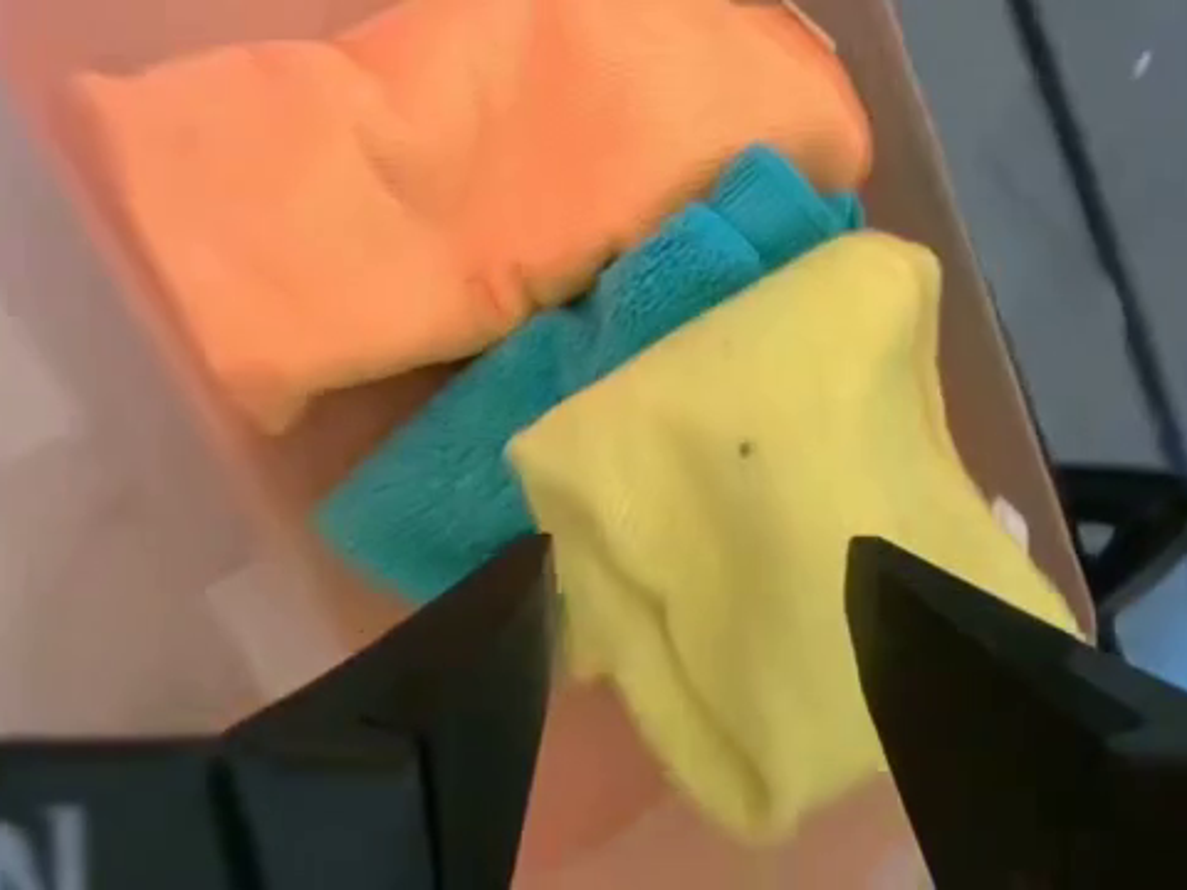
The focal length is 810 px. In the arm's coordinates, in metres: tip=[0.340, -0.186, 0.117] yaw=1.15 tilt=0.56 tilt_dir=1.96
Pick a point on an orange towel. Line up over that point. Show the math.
Orange towel: at (389, 181)
Spot straight below the gripper: (606, 554)
Offset right in the picture ~ -0.036 m
Offset up in the picture ~ 0.078 m
Picture right, in the arm's axes = (cos(yaw), sin(yaw)) = (cos(1.15), sin(1.15)) = (0.408, 0.913)
Picture up, in the arm's axes = (-sin(yaw), cos(yaw)) = (-0.913, 0.408)
Move = offset right * picture right + offset up * picture up = -0.036 * (0.408, 0.913) + 0.078 * (-0.913, 0.408) = (-0.086, -0.001) m
Target = tip + move = (0.340, -0.186) + (-0.086, -0.001) = (0.254, -0.187) m
Length of the move = sqrt((-0.086)**2 + (-0.001)**2) = 0.086 m
Already lined up (within 0.02 m)? 0.086 >= 0.02, so no
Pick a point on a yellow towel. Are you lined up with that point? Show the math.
Yellow towel: at (753, 448)
Spot straight below the gripper: (606, 554)
Offset right in the picture ~ 0.025 m
Offset up in the picture ~ 0.020 m
Picture right, in the arm's axes = (cos(yaw), sin(yaw)) = (cos(1.15), sin(1.15)) = (0.408, 0.913)
Picture up, in the arm's axes = (-sin(yaw), cos(yaw)) = (-0.913, 0.408)
Move = offset right * picture right + offset up * picture up = 0.025 * (0.408, 0.913) + 0.020 * (-0.913, 0.408) = (-0.008, 0.031) m
Target = tip + move = (0.340, -0.186) + (-0.008, 0.031) = (0.332, -0.155) m
Length of the move = sqrt((-0.008)**2 + 0.031**2) = 0.032 m
Lined up (within 0.02 m)? 0.032 >= 0.02, so no
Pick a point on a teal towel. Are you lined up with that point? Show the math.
Teal towel: at (424, 510)
Spot straight below the gripper: (606, 554)
Offset right in the picture ~ -0.026 m
Offset up in the picture ~ 0.007 m
Picture right, in the arm's axes = (cos(yaw), sin(yaw)) = (cos(1.15), sin(1.15)) = (0.408, 0.913)
Picture up, in the arm's axes = (-sin(yaw), cos(yaw)) = (-0.913, 0.408)
Move = offset right * picture right + offset up * picture up = -0.026 * (0.408, 0.913) + 0.007 * (-0.913, 0.408) = (-0.017, -0.021) m
Target = tip + move = (0.340, -0.186) + (-0.017, -0.021) = (0.323, -0.207) m
Length of the move = sqrt((-0.017)**2 + (-0.021)**2) = 0.027 m
Lined up (within 0.02 m)? 0.027 >= 0.02, so no
